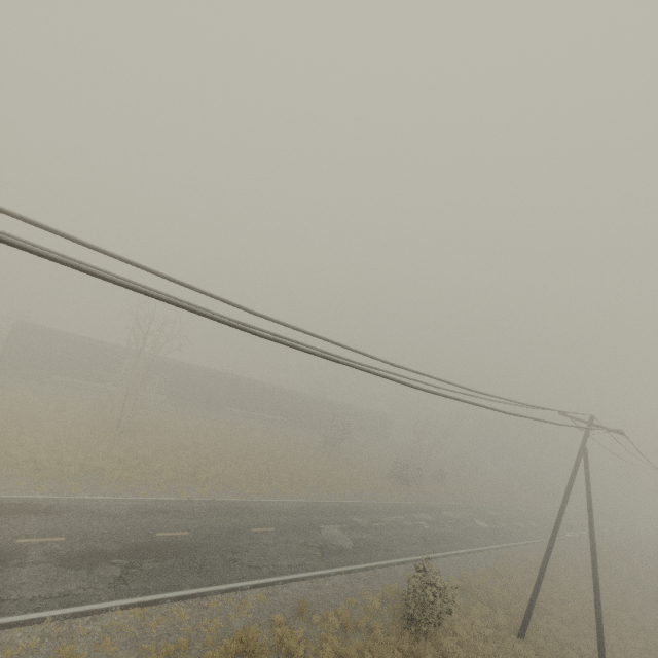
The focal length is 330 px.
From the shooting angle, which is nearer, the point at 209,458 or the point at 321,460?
the point at 209,458

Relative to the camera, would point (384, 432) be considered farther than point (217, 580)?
Yes

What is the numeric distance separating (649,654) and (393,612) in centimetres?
1774

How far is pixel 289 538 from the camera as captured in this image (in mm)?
19031

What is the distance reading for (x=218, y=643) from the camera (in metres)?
11.5

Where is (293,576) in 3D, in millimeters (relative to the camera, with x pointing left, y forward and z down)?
(1732, 16062, 12072)

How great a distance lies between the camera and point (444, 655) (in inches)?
575

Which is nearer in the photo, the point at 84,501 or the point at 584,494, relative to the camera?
the point at 84,501

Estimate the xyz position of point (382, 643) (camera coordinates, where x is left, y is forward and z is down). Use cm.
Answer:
(-230, 1400, 1337)

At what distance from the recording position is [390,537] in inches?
923

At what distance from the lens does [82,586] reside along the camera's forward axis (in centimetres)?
1171

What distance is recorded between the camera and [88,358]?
3222 centimetres

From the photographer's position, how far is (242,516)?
1969cm

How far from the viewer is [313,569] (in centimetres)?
1709

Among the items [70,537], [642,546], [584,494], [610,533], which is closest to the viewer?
[70,537]

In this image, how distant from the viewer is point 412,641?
1430 cm

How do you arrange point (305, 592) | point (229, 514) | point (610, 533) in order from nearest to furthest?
point (305, 592) < point (229, 514) < point (610, 533)

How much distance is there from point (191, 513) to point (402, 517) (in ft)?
58.2
